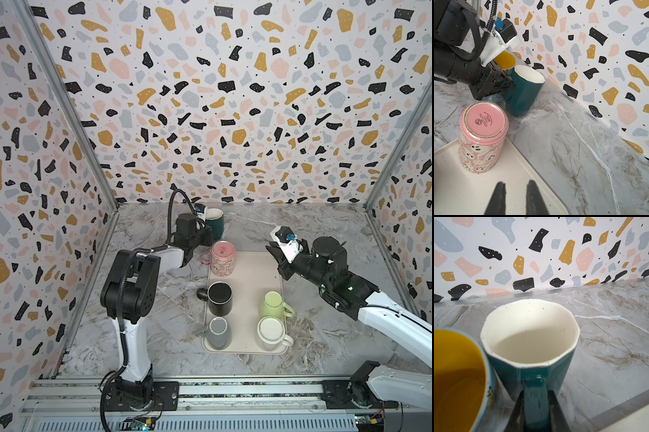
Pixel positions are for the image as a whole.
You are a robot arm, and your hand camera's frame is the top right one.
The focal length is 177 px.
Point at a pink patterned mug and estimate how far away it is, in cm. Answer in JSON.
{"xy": [483, 137], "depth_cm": 28.6}
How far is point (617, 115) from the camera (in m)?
0.533
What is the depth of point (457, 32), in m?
0.271
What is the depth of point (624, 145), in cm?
50.6
